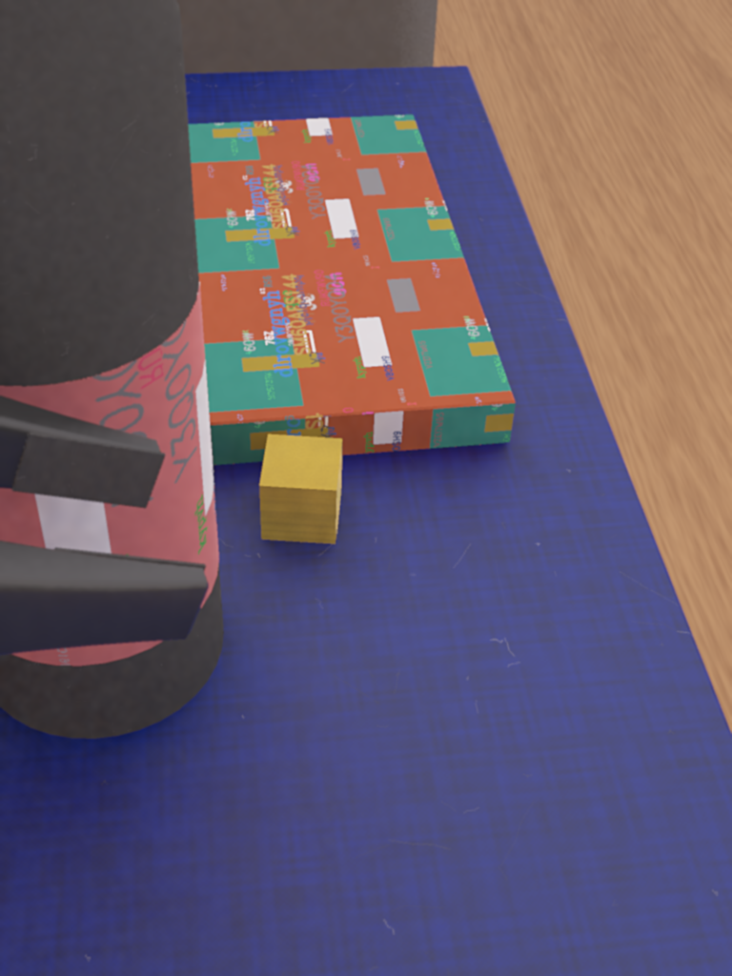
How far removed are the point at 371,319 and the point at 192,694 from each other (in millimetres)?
203

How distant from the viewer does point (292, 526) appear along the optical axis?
503mm

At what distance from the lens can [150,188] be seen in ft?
1.032

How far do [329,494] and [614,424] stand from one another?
1.128 metres

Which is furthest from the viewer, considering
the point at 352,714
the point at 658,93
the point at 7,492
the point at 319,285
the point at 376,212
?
the point at 658,93

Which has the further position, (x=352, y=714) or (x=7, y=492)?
(x=352, y=714)

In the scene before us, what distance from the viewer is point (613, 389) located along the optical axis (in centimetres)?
161.9

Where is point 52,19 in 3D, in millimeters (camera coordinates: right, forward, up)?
(-68, 278, 101)

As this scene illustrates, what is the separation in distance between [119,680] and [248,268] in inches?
9.67

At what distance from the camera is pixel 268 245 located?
2.019 feet

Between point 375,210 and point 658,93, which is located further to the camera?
point 658,93

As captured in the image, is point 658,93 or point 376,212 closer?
point 376,212

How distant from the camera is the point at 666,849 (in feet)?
1.365

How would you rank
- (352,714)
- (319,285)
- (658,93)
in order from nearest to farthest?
(352,714) < (319,285) < (658,93)

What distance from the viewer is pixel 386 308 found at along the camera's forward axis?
22.92 inches

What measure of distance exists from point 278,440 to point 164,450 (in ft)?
0.458

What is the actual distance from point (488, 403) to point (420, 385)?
0.030 metres

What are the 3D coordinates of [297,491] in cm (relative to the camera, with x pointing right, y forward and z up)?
(-2.6, 49.0, -0.1)

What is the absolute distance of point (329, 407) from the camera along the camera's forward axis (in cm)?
53.2

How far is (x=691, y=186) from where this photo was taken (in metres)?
1.977

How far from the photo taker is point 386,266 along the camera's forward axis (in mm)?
606

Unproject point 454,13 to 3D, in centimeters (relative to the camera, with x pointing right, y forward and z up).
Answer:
(16.3, 239.2, 87.9)

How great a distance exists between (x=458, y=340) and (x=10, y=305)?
0.284m
